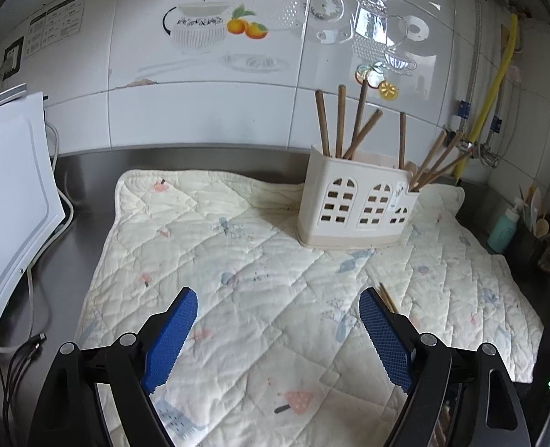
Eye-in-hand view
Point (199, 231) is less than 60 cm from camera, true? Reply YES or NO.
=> YES
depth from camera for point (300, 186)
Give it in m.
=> Maybe 0.392 m.
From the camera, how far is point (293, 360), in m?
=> Looks like 0.204 m.
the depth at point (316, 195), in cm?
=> I'd estimate 31.4 cm.
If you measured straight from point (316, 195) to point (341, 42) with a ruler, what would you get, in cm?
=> I'd say 27.4 cm.
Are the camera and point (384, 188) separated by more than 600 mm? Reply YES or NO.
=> NO
